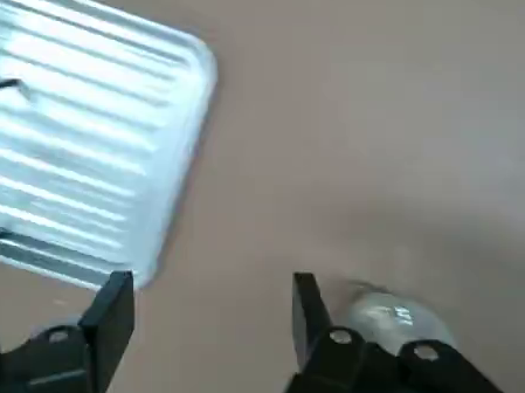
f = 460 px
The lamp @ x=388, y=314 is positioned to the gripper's right.
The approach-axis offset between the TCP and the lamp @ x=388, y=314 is 17.7 cm.
